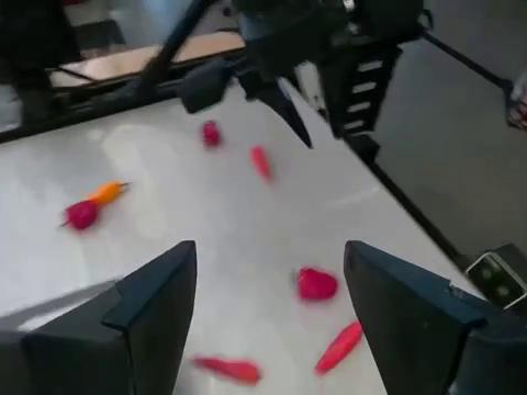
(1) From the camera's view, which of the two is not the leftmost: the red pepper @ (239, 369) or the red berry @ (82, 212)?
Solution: The red pepper.
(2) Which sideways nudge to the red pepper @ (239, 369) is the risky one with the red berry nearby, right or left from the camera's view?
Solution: Left.
